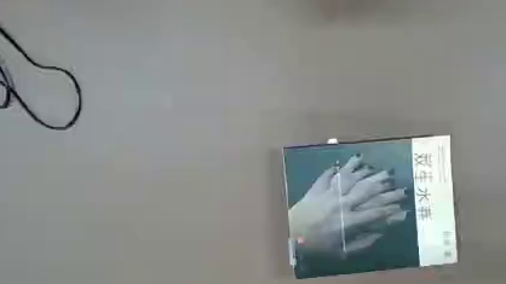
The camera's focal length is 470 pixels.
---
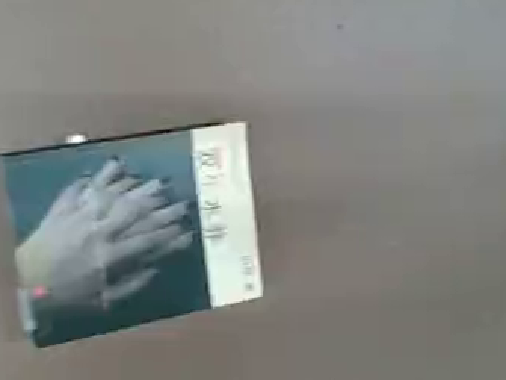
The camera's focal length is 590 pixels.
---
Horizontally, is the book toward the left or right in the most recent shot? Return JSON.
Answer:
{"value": "left"}
